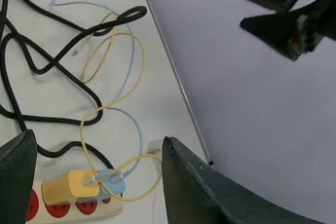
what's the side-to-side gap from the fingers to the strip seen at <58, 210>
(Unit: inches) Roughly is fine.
2 inches to the left.
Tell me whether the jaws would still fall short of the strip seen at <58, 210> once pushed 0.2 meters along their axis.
No.
